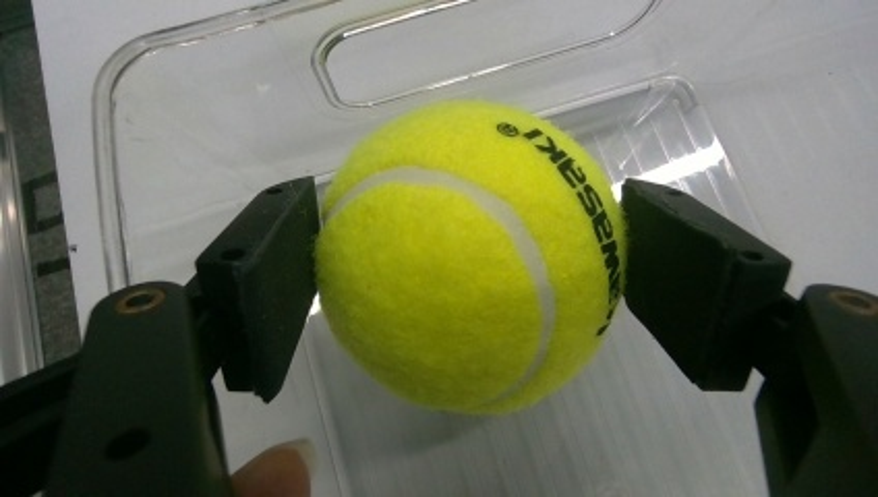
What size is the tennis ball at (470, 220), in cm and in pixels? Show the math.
Physical size ≈ 6.7 cm
Endpoints: (470, 102), (470, 411)
Apparent size = 411 - 102 = 309 px
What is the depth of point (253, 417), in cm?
12.6
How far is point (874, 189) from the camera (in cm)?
13.9
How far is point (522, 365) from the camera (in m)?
0.090
